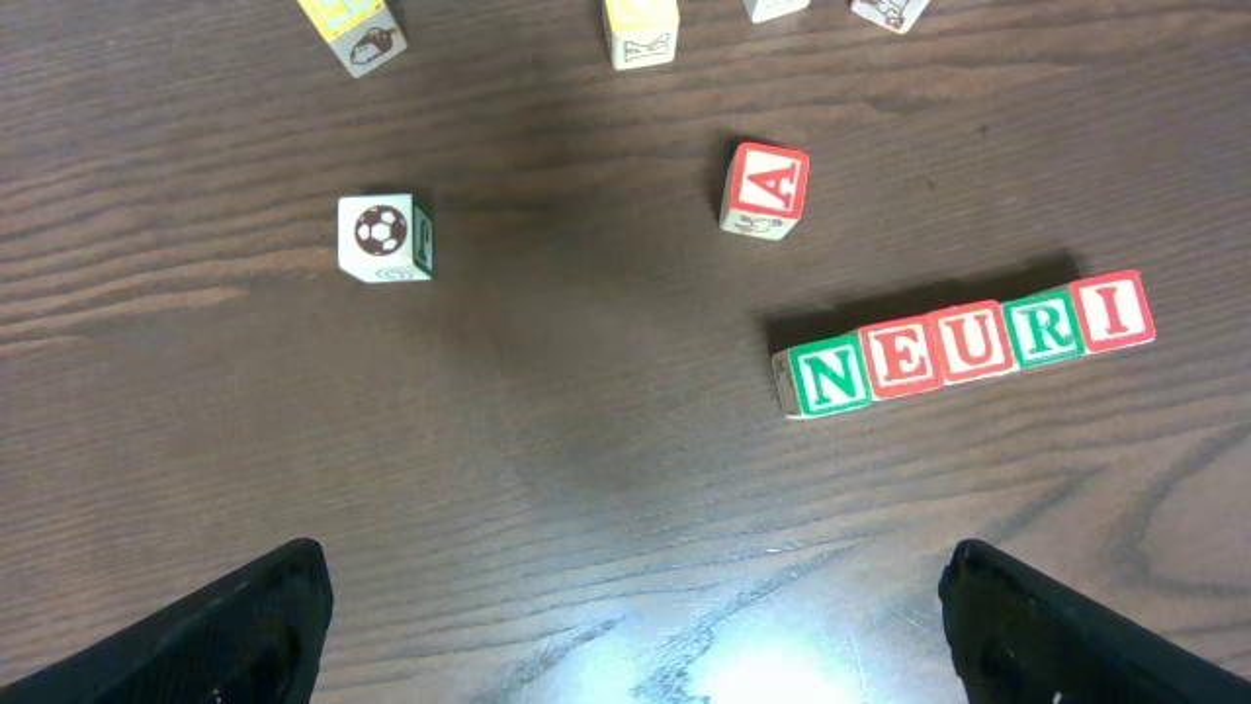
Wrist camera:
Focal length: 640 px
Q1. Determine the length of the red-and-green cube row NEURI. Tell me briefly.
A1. The true length of the red-and-green cube row NEURI, not its pixel size, is 15.4cm.

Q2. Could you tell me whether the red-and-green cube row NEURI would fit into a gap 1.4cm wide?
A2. No

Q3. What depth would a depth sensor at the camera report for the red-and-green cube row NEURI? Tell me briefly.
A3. The depth of the red-and-green cube row NEURI is 25.6cm.

